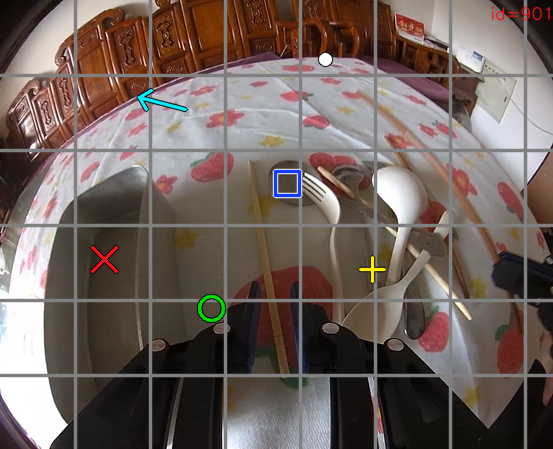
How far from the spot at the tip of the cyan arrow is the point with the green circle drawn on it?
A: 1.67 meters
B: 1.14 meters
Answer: B
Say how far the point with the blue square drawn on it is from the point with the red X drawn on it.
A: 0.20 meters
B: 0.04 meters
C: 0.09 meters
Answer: A
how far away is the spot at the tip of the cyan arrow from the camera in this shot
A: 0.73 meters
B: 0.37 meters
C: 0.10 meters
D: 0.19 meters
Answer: A
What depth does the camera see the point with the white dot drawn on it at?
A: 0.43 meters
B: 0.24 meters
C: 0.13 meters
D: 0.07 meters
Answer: A
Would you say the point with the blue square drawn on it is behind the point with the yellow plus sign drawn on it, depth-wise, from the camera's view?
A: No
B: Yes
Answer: B
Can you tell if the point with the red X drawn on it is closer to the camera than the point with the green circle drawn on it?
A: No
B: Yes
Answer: A
